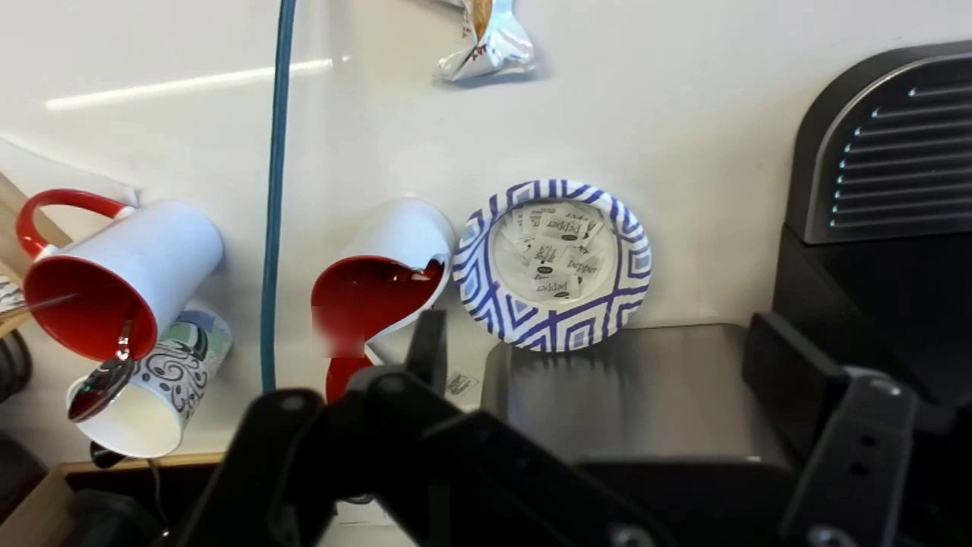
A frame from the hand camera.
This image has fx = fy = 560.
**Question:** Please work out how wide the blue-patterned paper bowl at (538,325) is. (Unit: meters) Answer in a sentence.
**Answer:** Measured across, the blue-patterned paper bowl at (538,325) comes to 0.148 meters.

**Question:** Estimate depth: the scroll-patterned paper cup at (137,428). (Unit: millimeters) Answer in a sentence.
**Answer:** The camera is separated from the scroll-patterned paper cup at (137,428) by 462 millimeters.

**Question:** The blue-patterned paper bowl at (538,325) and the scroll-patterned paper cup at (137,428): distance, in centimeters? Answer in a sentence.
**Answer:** The blue-patterned paper bowl at (538,325) and the scroll-patterned paper cup at (137,428) are 34.3 centimeters apart.

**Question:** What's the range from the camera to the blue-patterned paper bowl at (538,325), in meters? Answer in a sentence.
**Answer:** Along the camera's viewing axis, the blue-patterned paper bowl at (538,325) is 0.471 meters out.

